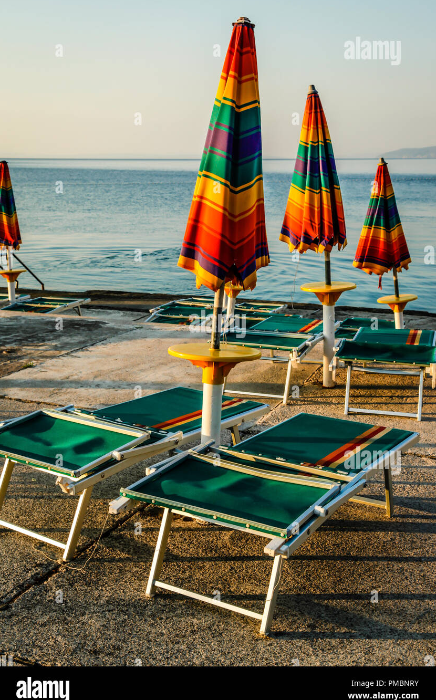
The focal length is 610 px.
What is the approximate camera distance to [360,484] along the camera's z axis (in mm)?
3502

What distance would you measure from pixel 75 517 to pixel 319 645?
5.01 ft

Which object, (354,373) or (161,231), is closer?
(354,373)

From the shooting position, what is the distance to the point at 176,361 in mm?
7828

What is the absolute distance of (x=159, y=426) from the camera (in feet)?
14.3

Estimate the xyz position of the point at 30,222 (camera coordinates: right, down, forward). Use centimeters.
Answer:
(-1666, -1131, 5434)

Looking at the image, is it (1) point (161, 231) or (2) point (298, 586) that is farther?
(1) point (161, 231)

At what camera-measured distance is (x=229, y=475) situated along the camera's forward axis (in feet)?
11.9

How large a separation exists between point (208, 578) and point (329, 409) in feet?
10.4

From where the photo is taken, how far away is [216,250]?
367 centimetres

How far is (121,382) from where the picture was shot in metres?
6.87

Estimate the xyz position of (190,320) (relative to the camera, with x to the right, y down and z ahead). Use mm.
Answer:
(-439, -486, 9913)

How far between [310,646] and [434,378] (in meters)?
4.88

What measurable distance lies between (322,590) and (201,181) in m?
2.46

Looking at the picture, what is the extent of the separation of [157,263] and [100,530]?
1146 inches

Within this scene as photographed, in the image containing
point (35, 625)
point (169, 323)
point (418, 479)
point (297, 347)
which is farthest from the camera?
point (169, 323)

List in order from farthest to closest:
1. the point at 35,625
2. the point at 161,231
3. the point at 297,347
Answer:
the point at 161,231, the point at 297,347, the point at 35,625

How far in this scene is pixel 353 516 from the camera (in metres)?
4.18

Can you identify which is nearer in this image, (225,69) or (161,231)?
(225,69)

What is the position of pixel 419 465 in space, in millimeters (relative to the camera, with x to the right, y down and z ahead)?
(1624, 929, 4918)

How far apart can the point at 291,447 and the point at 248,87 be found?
2288 mm

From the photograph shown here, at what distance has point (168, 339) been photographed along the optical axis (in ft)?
29.2

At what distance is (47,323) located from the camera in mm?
9965
